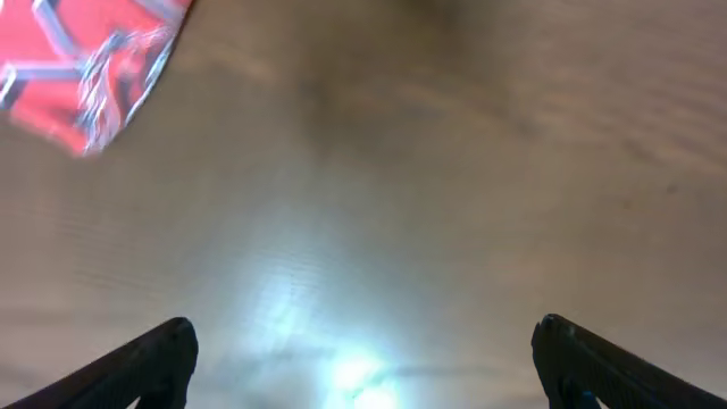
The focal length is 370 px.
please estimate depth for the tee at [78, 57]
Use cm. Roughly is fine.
22 cm, roughly.
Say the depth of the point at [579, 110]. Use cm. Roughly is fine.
The point at [579, 110] sits about 27 cm away.
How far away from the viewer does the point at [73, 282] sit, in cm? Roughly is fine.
Somewhere near 25 cm.
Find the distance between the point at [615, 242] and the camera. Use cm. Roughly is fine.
Estimated at 28 cm.
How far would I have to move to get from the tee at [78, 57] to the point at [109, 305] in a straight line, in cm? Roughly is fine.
16 cm or so.
